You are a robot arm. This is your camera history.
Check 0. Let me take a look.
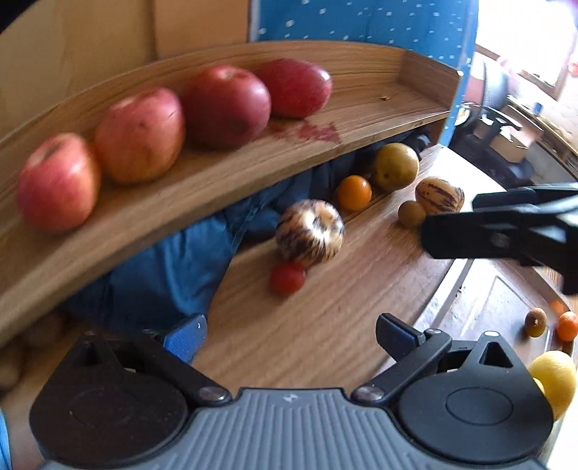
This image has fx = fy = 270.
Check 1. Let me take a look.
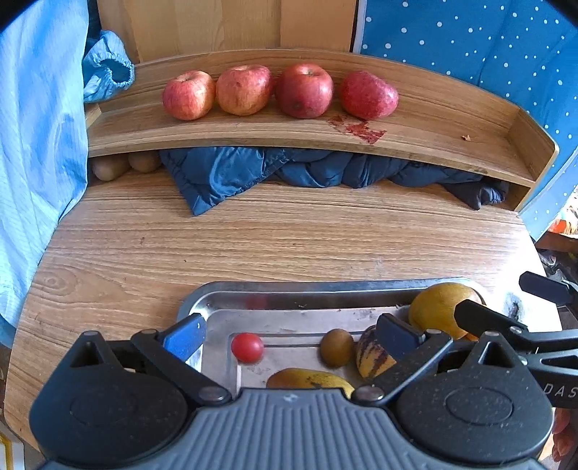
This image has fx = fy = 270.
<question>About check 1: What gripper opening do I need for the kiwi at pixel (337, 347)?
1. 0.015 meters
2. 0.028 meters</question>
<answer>2.</answer>
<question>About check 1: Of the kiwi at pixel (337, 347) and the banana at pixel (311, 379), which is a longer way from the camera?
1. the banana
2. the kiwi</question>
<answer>2.</answer>
